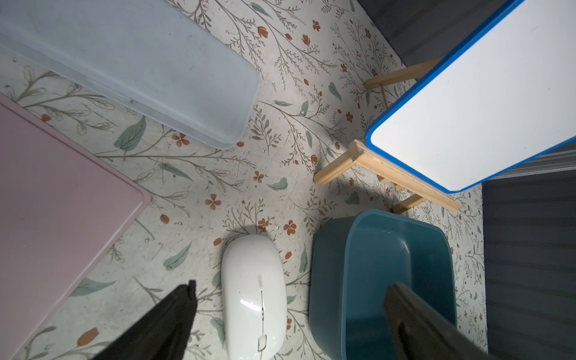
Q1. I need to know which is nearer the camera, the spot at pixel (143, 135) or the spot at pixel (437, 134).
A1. The spot at pixel (143, 135) is closest.

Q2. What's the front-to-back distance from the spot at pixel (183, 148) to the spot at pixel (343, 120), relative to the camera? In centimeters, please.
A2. 13.3 cm.

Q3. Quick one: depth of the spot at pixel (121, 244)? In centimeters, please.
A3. Roughly 15.6 cm.

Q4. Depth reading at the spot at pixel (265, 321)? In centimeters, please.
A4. 17.9 cm, roughly.

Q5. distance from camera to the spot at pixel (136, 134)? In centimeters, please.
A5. About 17.1 cm from the camera.

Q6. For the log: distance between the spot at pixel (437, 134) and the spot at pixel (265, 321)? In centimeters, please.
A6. About 23.4 cm.

